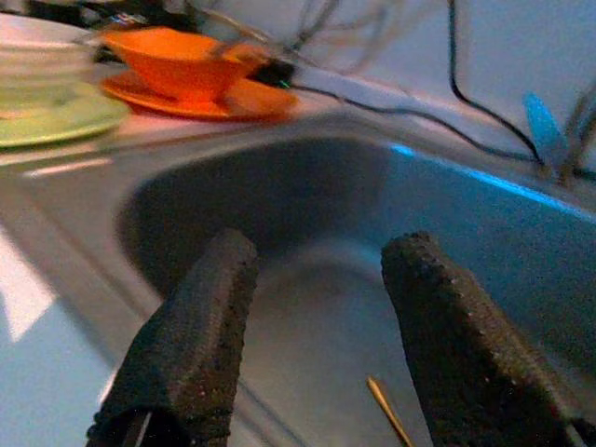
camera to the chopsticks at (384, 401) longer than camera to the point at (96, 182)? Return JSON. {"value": true}
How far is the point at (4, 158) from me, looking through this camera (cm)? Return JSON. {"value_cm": 25.8}
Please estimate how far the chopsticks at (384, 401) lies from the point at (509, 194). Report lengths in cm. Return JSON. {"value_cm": 24.4}
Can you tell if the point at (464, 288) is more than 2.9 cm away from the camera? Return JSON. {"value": true}
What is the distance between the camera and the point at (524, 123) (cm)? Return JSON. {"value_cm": 42.8}
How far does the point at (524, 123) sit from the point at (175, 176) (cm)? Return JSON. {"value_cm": 39.2}
